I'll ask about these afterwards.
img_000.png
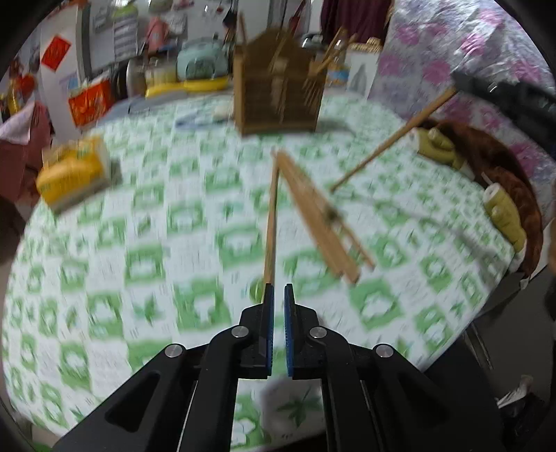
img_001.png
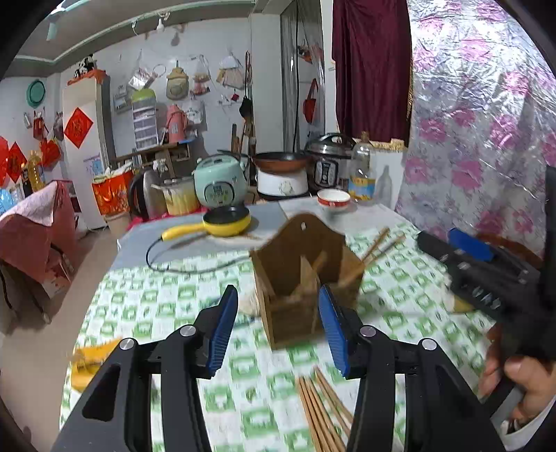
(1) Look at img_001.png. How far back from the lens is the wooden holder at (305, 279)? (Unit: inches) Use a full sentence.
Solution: The distance between the lens and the wooden holder at (305, 279) is 11.3 inches.
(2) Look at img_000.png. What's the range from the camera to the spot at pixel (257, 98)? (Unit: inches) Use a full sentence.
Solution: Measured from the camera, the spot at pixel (257, 98) is 11.1 inches away.
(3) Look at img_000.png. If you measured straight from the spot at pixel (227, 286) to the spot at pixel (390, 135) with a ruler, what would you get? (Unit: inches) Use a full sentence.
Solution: The distance of the spot at pixel (227, 286) from the spot at pixel (390, 135) is about 18.8 inches.
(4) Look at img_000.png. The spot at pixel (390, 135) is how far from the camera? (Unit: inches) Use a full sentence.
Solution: As far as I can tell, the spot at pixel (390, 135) is 16.2 inches from the camera.
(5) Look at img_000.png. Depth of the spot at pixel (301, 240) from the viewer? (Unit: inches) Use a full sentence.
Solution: The distance from the camera to the spot at pixel (301, 240) is 8.0 inches.
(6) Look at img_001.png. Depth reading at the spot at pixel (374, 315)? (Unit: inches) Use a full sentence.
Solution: Relative to the camera, the spot at pixel (374, 315) sits at a depth of 13.9 inches.
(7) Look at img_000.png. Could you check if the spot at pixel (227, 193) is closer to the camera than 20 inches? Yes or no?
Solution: Yes.
